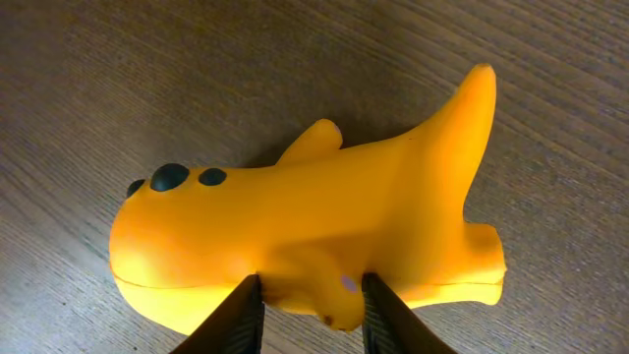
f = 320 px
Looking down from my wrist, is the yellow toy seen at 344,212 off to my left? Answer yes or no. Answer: no
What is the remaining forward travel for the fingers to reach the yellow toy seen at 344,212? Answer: 0.021 m
